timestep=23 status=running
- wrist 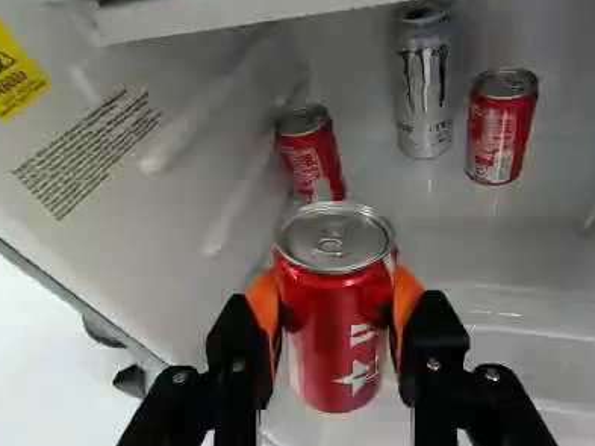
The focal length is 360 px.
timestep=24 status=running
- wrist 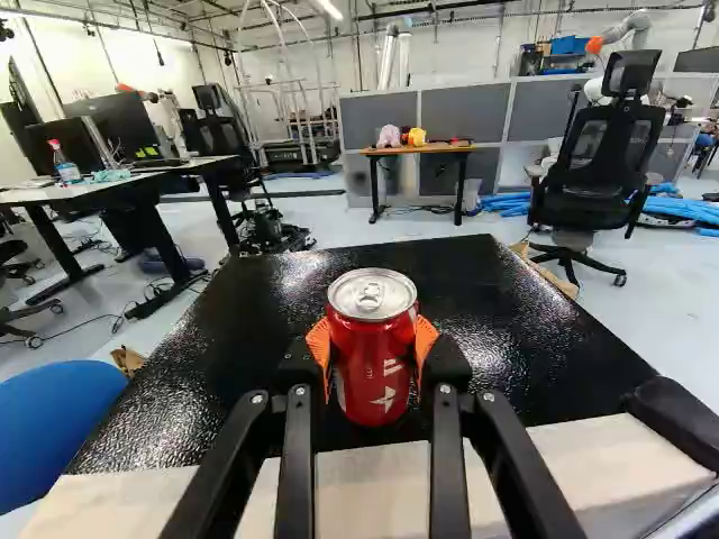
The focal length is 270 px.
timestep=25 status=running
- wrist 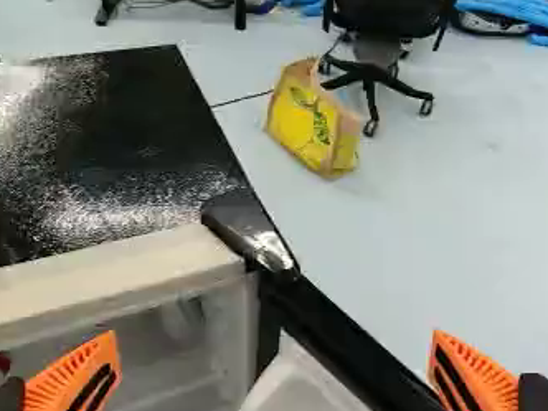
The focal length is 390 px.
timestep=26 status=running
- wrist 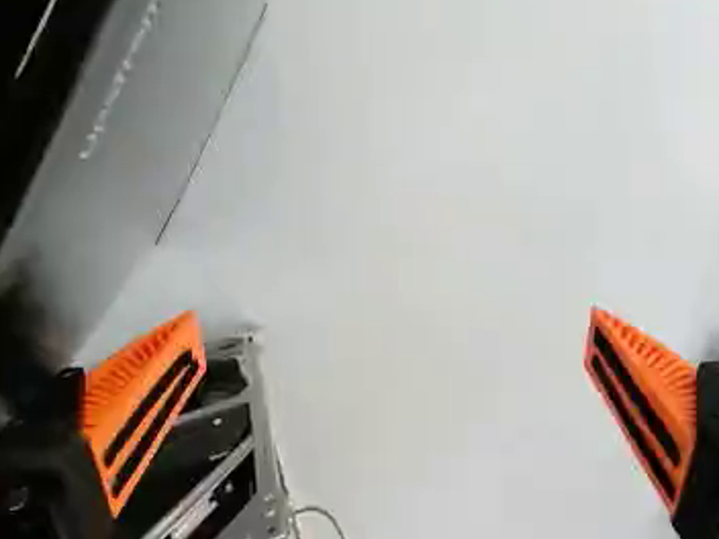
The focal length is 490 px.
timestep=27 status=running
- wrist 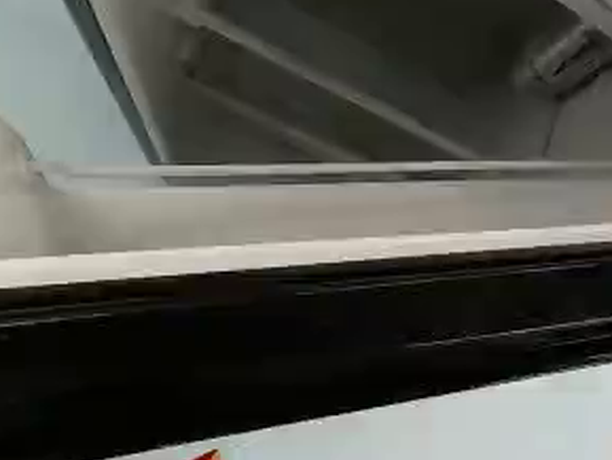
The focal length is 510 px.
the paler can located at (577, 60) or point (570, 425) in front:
The paler can located at (577, 60).
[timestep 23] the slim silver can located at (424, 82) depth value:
14.0 inches.
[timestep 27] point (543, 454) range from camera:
37.1 inches.
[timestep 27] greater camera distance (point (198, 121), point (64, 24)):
Point (64, 24).
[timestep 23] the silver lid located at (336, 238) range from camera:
7.0 inches.
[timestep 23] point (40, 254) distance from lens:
7.2 inches.
